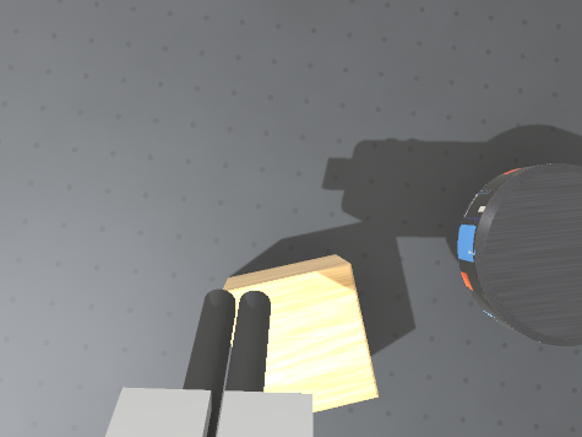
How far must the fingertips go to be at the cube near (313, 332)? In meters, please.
About 0.096m straight-line.
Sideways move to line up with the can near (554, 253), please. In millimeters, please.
Roughly 134mm to the right.
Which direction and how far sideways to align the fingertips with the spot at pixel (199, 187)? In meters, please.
It's 0.036m to the left.
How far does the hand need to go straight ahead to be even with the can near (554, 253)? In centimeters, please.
Around 10.6cm forward.
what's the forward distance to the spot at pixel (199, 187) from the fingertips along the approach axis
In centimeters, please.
Approximately 14.0cm.
